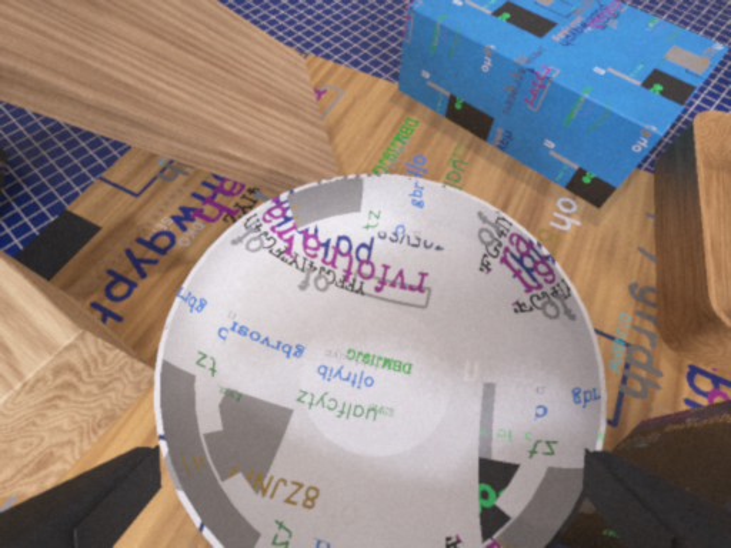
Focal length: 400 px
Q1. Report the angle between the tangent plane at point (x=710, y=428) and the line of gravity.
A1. Roughly 0°.

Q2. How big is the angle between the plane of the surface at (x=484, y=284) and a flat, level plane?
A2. Roughly 42°.

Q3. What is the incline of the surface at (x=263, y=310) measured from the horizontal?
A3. Roughly 38°.

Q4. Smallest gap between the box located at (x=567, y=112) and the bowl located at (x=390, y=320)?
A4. Roughly 7.4 cm.

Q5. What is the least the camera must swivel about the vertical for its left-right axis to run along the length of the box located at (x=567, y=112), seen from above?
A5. Roughly 42°.

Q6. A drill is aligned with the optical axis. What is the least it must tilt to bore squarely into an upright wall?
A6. Roughly 62°.

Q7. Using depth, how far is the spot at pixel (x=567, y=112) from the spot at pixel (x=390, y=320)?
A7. Roughly 12.8 cm.

